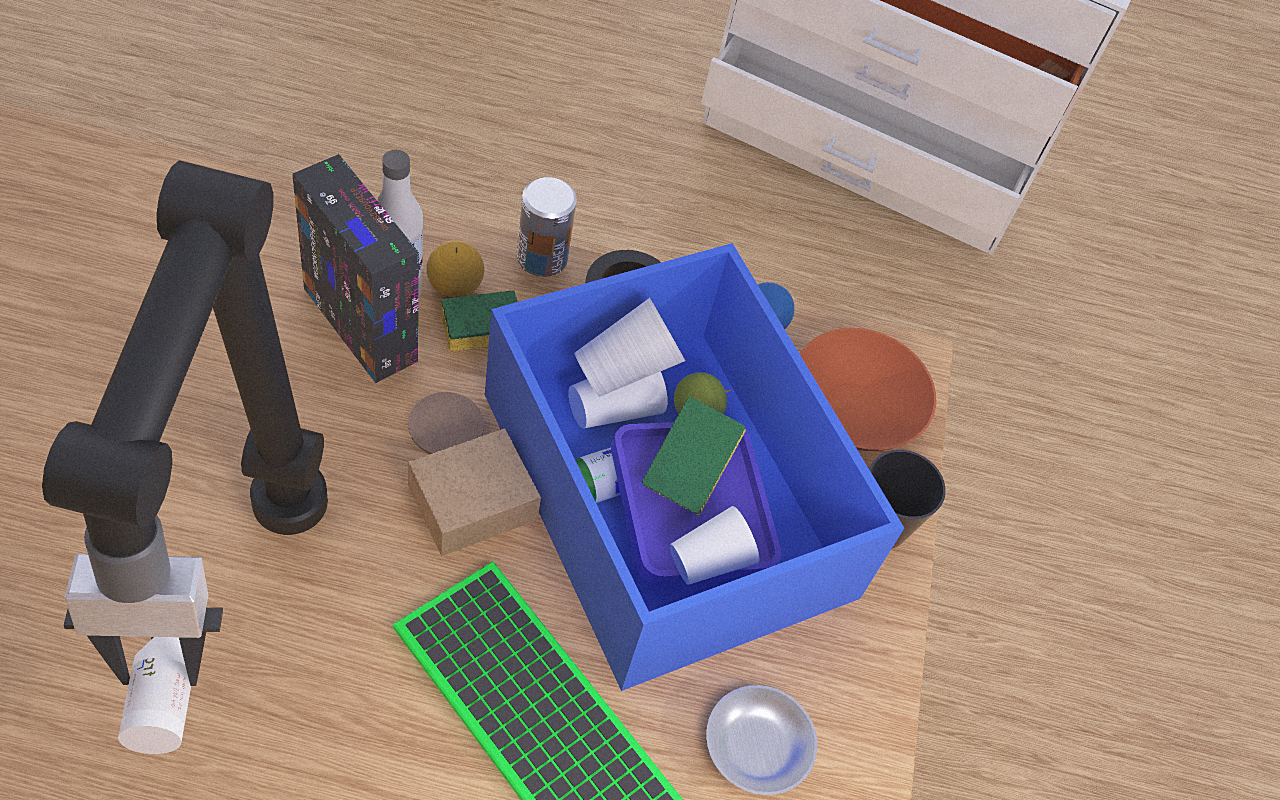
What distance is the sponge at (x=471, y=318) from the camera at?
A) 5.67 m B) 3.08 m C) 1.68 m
C)
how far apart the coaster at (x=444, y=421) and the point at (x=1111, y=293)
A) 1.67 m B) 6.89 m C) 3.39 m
A)
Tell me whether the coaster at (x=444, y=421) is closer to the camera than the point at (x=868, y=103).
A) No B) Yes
B)
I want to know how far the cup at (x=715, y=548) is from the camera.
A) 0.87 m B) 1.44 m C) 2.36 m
B)
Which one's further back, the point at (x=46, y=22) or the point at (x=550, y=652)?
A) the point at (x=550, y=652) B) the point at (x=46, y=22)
B)
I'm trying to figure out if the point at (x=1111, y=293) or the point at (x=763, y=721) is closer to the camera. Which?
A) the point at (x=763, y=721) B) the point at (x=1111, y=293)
A)
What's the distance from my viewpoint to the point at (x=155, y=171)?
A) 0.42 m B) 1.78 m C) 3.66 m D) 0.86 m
B)
